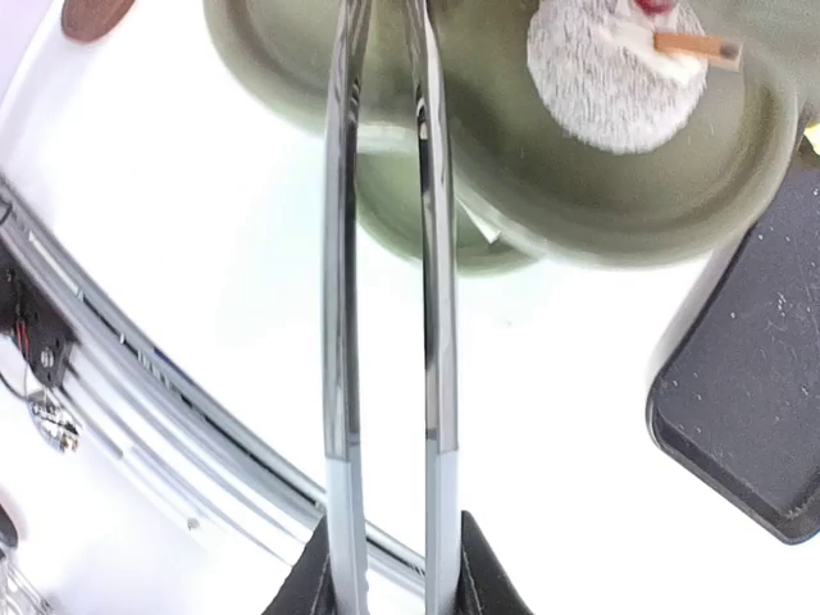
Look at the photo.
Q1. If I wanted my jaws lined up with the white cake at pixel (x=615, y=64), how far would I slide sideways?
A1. Approximately 2 inches to the right.

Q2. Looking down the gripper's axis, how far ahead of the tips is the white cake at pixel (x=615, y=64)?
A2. I'd say 2 inches.

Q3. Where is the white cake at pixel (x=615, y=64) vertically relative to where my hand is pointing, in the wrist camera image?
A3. 4 inches up relative to the gripper axis.

